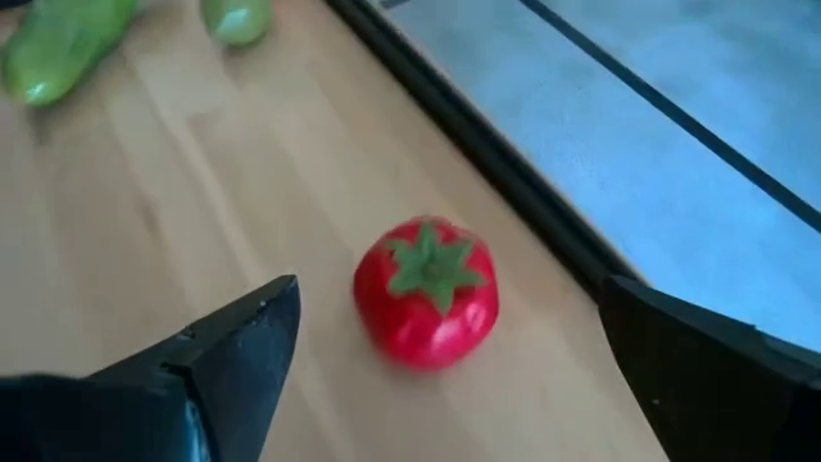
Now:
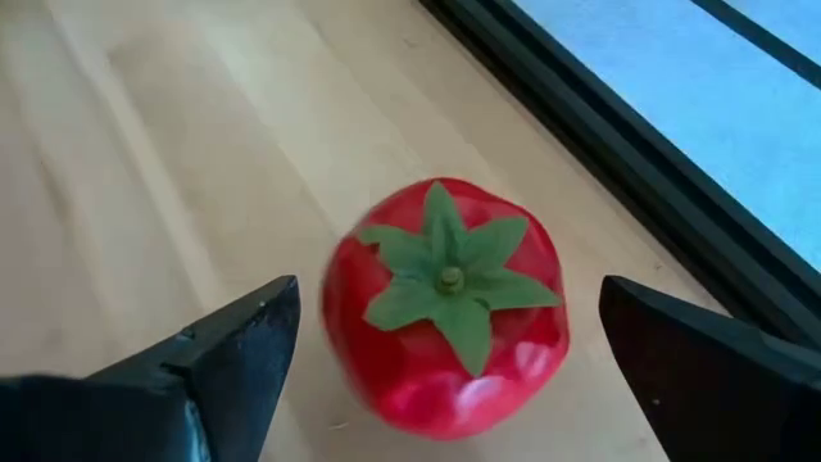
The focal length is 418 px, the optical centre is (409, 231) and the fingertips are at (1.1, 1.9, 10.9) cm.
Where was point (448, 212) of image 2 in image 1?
[432, 235]
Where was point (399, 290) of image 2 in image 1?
[404, 275]
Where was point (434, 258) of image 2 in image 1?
[423, 259]
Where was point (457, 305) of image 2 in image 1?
[436, 283]
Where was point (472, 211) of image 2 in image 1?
[445, 234]
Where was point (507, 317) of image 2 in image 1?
[463, 290]
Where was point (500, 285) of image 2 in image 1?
[459, 274]
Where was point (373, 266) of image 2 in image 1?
[390, 262]
